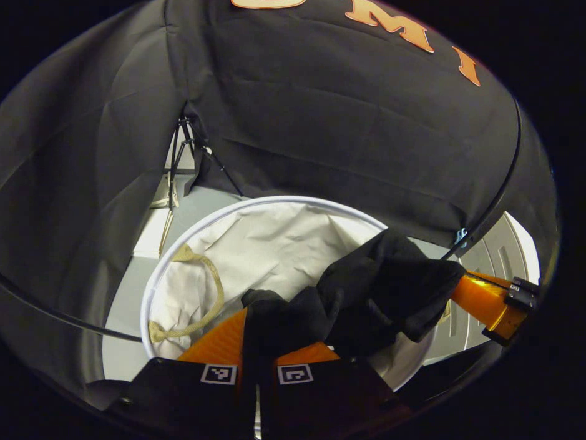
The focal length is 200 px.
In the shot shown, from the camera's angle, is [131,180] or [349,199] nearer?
[131,180]

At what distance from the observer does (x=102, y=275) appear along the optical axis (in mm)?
499

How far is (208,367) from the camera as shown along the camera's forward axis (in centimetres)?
5.8

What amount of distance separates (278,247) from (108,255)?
73.9 centimetres

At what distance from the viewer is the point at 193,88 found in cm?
57.4

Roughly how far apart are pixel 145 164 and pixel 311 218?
0.719m

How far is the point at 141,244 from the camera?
0.741m

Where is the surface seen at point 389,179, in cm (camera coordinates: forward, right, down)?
(86.8, 46.9, -21.6)

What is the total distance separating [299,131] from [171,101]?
543mm

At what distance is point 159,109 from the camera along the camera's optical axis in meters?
0.523

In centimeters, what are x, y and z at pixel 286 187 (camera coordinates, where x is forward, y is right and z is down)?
(102.5, -3.3, -18.9)

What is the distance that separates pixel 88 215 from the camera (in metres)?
0.416

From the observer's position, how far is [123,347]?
43.7cm

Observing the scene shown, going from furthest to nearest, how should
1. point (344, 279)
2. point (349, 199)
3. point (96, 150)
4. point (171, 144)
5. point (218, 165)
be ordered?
1. point (349, 199)
2. point (218, 165)
3. point (171, 144)
4. point (96, 150)
5. point (344, 279)

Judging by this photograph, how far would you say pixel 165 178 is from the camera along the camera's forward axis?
2.610 ft

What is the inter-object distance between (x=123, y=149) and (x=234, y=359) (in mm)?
807

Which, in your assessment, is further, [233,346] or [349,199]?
[349,199]
